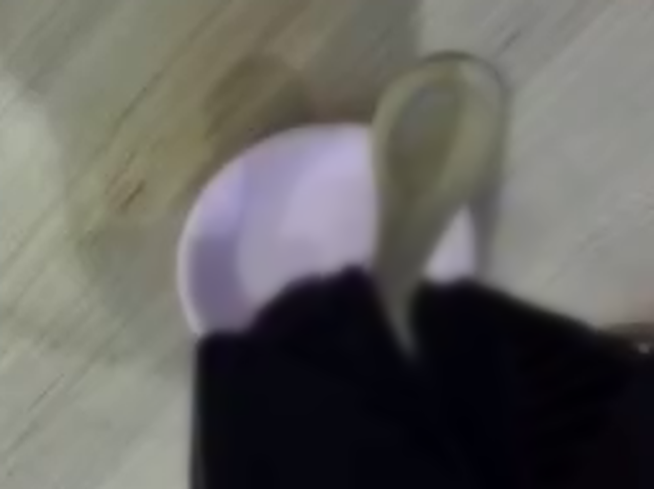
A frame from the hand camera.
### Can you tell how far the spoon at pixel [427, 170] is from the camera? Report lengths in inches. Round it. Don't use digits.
eight inches

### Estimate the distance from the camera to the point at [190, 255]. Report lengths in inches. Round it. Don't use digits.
ten inches

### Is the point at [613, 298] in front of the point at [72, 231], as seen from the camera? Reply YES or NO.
NO

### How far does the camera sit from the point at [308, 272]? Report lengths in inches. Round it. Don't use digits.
ten inches

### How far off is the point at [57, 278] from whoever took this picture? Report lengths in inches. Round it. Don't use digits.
ten inches

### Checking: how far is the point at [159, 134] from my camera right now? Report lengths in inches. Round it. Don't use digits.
nine inches

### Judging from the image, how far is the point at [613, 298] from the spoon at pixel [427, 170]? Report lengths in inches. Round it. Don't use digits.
four inches

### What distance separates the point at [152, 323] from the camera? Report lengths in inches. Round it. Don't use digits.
ten inches

